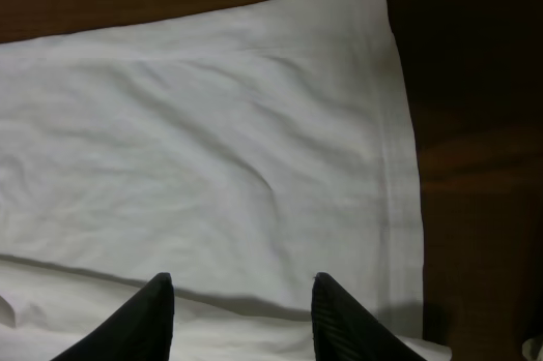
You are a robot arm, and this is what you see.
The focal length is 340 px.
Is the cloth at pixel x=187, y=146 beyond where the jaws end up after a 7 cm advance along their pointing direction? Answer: Yes.
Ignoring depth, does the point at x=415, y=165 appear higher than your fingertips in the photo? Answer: Yes.
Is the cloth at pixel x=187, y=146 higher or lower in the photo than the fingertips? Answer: Higher.
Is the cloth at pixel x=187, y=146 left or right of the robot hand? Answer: Left.
